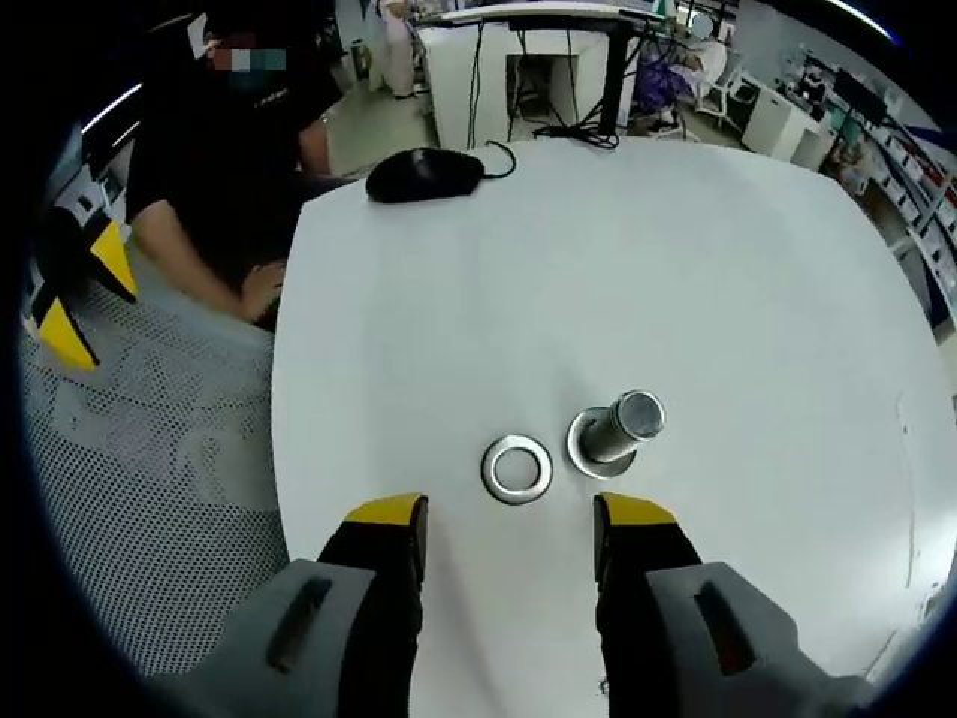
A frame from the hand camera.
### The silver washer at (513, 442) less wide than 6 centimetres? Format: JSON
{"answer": true}

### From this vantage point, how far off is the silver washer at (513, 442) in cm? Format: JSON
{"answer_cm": 16.0}

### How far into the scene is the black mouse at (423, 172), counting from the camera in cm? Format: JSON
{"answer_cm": 23.8}

